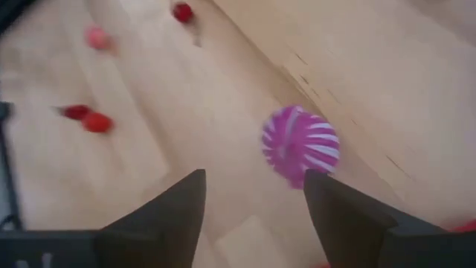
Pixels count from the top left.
### If the photo were flipped vertically, which side would the strawberry at [75, 112] be on, right or left?
Left

### Suppose a toy car drives from the small red fruit at [97, 122] straight to the photo's right side. Does it have to cross the middle of the photo?
Yes

